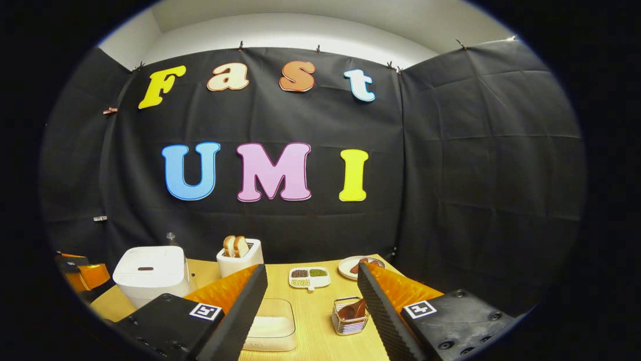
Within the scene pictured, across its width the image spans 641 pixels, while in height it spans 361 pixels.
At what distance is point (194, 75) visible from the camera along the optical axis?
0.661 meters

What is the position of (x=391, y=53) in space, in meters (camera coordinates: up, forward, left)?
(1.320, 1.209, -0.663)

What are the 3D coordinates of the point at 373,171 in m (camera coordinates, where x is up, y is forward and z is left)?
(0.056, 1.023, -0.299)

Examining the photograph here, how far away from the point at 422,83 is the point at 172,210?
5.634 ft

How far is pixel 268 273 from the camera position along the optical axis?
64.6cm

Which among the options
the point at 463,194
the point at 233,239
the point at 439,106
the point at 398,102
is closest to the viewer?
the point at 233,239

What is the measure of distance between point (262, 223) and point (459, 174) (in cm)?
104.3

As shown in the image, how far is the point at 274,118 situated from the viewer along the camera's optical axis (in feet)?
2.787

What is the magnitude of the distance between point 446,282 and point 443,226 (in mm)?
371

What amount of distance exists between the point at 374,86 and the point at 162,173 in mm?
1403

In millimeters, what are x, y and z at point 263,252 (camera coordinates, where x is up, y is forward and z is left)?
(-406, 824, 278)

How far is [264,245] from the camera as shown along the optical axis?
0.827 meters

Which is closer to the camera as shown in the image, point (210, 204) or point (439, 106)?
point (210, 204)

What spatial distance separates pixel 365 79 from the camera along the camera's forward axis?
3.458 feet

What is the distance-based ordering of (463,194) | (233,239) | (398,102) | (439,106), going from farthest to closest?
(398,102) > (439,106) > (463,194) > (233,239)

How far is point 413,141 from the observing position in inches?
41.49

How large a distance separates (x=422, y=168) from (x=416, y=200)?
214mm

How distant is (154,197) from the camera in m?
0.632

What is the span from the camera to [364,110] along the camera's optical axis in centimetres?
103.7

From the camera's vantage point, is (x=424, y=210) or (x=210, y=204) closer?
(x=210, y=204)

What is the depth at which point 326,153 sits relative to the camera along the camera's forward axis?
36.96 inches

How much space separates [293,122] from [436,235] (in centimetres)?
102.4

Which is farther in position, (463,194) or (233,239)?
(463,194)
